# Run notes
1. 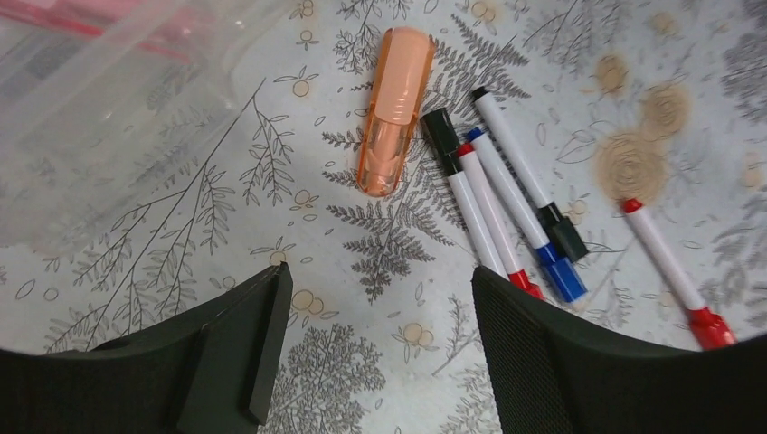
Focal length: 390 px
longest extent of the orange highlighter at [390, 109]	8.5 centimeters.
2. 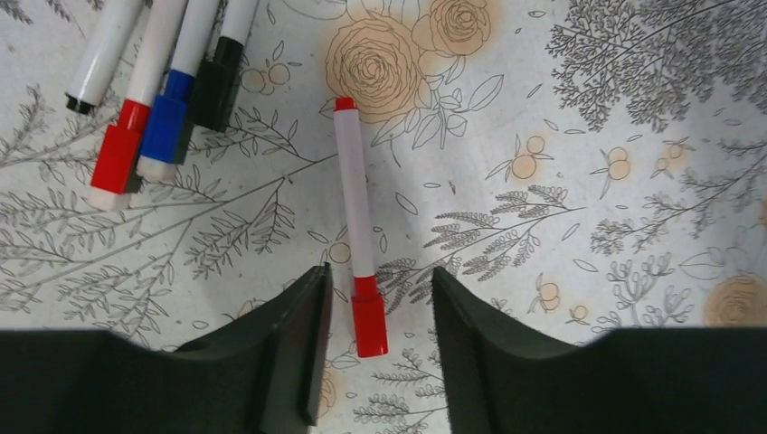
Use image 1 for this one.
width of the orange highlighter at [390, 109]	2.5 centimeters.
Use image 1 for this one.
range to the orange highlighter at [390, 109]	19.1 centimeters.
